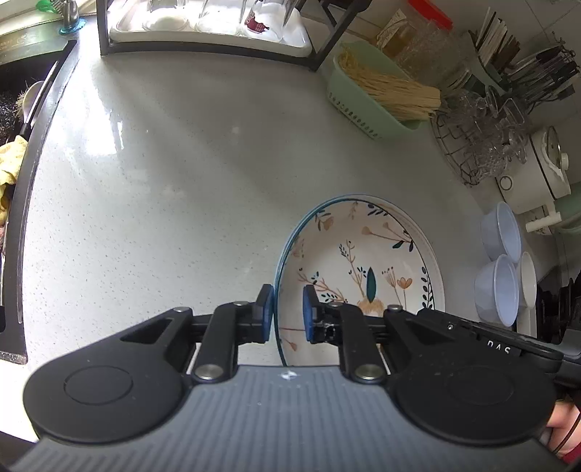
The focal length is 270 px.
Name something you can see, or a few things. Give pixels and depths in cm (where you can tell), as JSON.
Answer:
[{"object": "pale countertop", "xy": [163, 181], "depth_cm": 21.8}, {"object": "sink", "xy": [24, 199]}, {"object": "deep floral plate", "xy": [363, 268], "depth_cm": 24.5}]

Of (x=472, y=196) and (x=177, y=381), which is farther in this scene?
(x=472, y=196)

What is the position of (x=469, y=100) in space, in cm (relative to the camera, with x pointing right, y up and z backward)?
(30.8, 21.9, -35.6)

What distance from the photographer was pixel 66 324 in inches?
5.87

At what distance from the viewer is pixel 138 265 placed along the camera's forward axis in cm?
19.0

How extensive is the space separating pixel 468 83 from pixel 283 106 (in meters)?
0.392

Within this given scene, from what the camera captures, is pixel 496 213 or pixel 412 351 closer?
pixel 412 351

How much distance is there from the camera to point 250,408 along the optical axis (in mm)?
47

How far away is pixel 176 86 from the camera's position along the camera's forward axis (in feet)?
0.816

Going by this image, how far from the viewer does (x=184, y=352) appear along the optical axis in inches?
3.00

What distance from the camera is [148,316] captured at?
182 mm

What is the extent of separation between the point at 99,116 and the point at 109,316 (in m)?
0.190

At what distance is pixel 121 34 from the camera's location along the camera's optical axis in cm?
21.4

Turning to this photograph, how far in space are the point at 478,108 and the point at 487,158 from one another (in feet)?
0.298

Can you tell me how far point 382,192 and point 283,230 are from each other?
0.145 meters

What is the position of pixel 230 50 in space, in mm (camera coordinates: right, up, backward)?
(-76, 223, -284)

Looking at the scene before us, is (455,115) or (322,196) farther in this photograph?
(455,115)

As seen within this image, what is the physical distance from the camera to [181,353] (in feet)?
0.243
